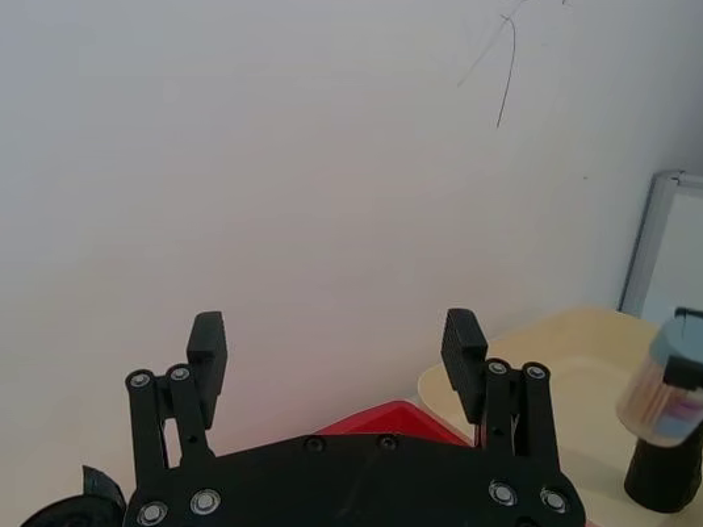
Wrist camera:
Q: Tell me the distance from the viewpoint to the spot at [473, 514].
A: I'd estimate 9.7 cm.
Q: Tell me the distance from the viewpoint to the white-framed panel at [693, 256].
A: I'd estimate 85.0 cm.
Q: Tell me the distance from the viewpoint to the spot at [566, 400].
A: I'd estimate 61.3 cm.
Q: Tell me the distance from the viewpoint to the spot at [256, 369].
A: I'd estimate 46.9 cm.
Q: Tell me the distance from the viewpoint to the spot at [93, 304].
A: I'd estimate 36.0 cm.
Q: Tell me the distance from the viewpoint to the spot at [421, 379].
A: I'd estimate 50.1 cm.
